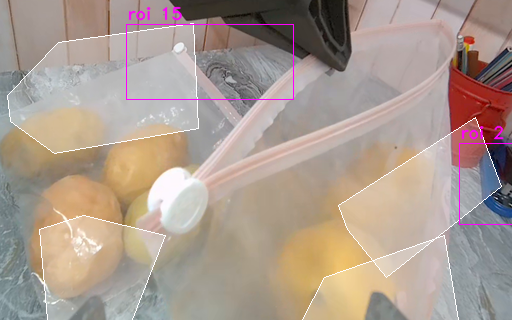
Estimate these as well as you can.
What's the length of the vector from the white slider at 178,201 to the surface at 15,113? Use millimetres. 393 mm
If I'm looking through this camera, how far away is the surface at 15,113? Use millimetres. 396 mm
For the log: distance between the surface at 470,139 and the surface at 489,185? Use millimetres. 61 mm
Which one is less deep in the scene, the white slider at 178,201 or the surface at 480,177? The white slider at 178,201
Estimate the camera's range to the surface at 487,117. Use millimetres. 480 mm
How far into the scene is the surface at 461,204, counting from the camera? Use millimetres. 466 mm
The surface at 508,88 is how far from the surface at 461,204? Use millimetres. 153 mm
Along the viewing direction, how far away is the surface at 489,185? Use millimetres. 489 mm
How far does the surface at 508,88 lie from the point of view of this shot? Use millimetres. 468 mm
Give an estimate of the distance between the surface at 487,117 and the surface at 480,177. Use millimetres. 81 mm
